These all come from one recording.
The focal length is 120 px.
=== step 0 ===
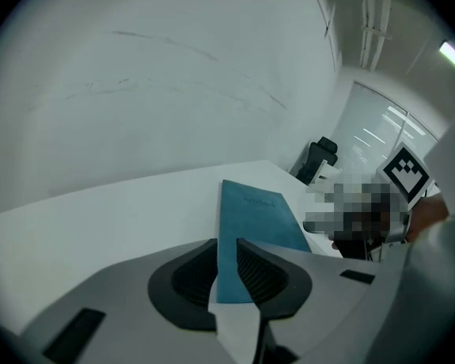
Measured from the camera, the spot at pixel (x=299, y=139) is 123.6 cm away.
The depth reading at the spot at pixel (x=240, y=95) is 44.9 cm.
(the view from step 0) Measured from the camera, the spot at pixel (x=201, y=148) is 48.7 cm away.
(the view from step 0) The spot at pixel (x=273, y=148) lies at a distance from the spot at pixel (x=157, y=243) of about 99.2 cm.
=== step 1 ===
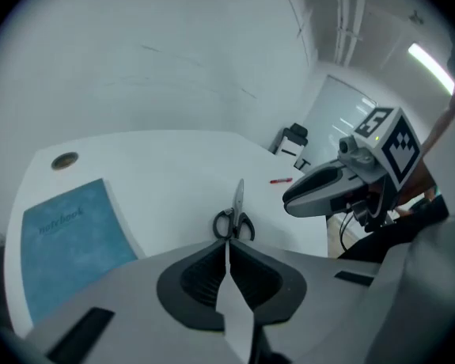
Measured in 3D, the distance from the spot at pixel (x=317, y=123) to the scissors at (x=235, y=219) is 263.1 cm.
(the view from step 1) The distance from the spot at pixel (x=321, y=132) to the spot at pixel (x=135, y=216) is 274.3 cm.
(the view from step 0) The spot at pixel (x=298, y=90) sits 68.9 cm from the camera.
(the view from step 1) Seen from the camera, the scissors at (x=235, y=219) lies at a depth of 18.0 cm.
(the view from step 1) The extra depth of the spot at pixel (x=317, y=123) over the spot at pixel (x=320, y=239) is 160.5 cm.
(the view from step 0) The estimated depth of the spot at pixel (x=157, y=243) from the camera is 12.0 cm.
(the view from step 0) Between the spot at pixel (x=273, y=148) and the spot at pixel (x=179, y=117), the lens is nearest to the spot at pixel (x=179, y=117).
